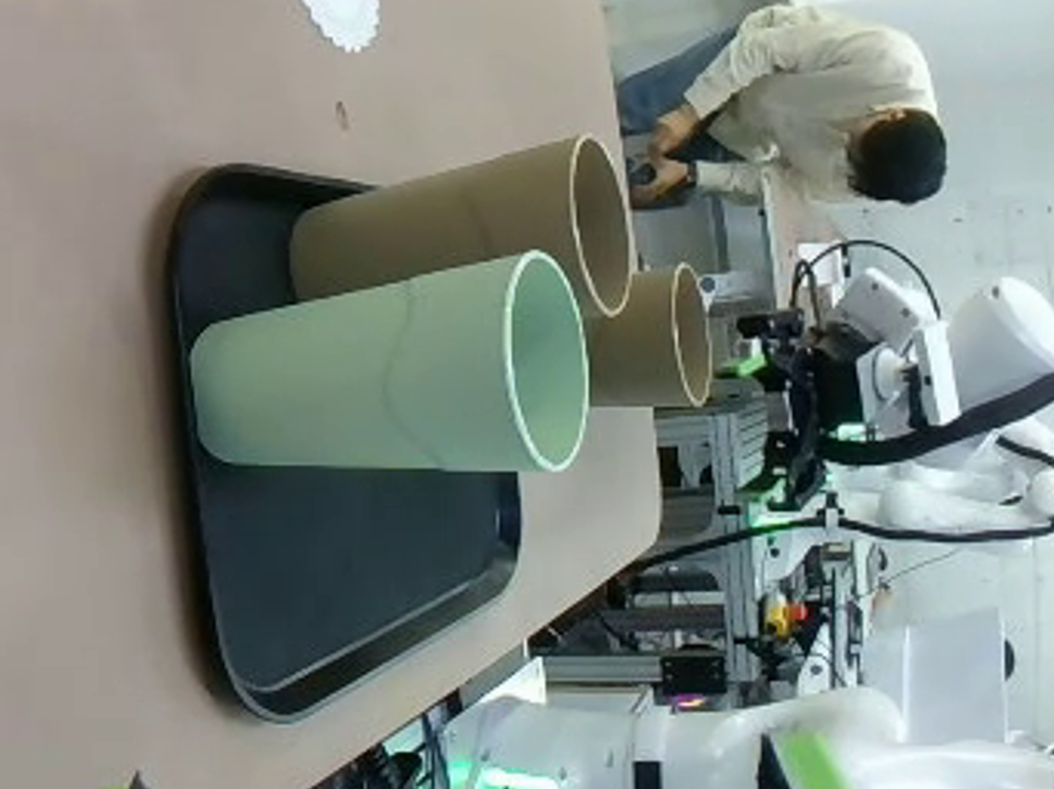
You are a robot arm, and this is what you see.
Query: Rotating the picture 90 degrees counterclockwise, which would sit farther right, the pale mint green tumbler at (x=454, y=371) or the tan cup at (x=550, y=195)?
Result: the pale mint green tumbler
Query: Which is nearer to bumping into the bottom border of the picture: the tan cup at (x=550, y=195) or the pale mint green tumbler at (x=454, y=371)?
Result: the pale mint green tumbler
